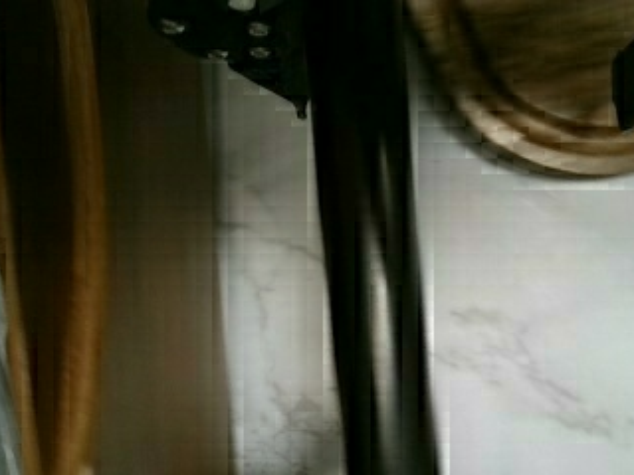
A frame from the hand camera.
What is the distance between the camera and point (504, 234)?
Approx. 20.5cm

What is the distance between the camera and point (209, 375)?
Approx. 21.7cm

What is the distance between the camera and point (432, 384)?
Approx. 21.0cm

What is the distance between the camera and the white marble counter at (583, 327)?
Approx. 20.4cm

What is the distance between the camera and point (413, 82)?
Approx. 20.6cm

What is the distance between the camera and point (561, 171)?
Approx. 18.9cm

